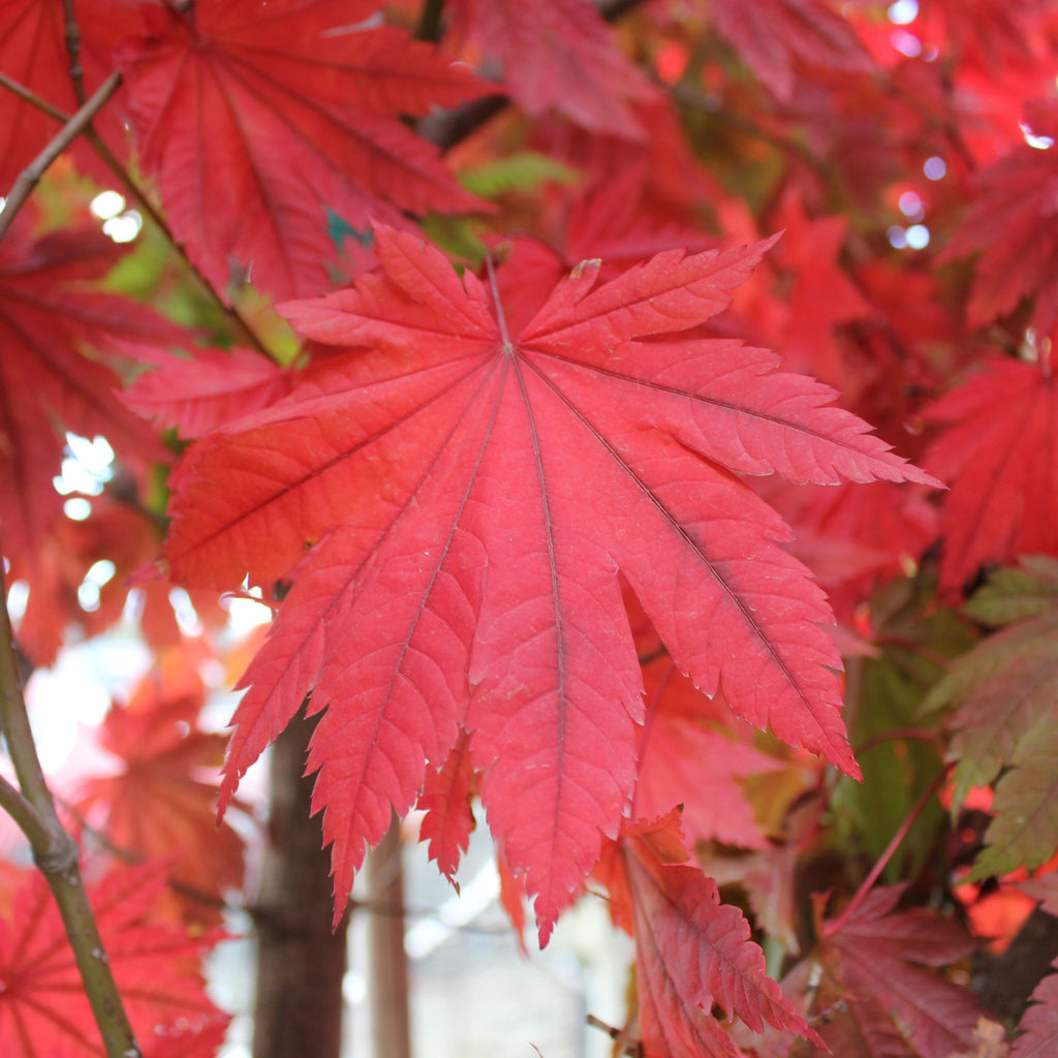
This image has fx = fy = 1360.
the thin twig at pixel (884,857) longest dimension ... 1.3in
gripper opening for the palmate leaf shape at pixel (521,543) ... 3.5in
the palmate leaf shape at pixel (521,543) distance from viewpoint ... 7.3in
